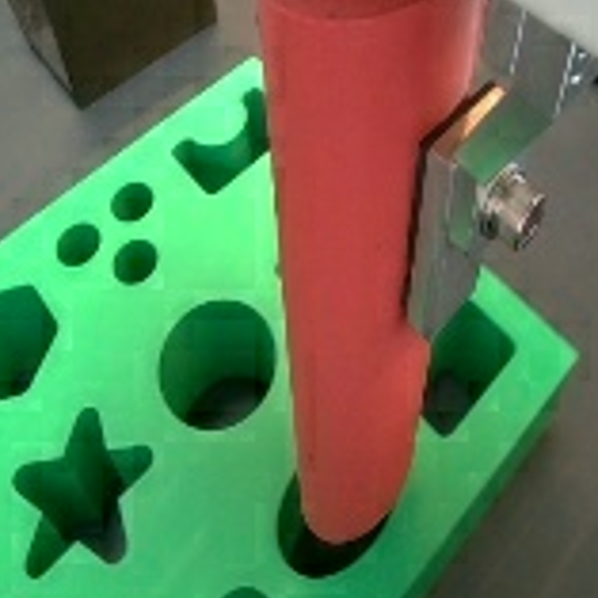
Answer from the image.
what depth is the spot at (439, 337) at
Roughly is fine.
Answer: 0.30 m from the camera.
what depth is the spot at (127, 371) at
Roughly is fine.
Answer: 0.27 m from the camera.
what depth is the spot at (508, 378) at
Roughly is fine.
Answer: 0.25 m from the camera.
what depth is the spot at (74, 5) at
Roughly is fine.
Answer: 0.40 m from the camera.
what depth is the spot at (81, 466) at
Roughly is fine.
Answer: 0.26 m from the camera.
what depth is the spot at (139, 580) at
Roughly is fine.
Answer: 0.22 m from the camera.
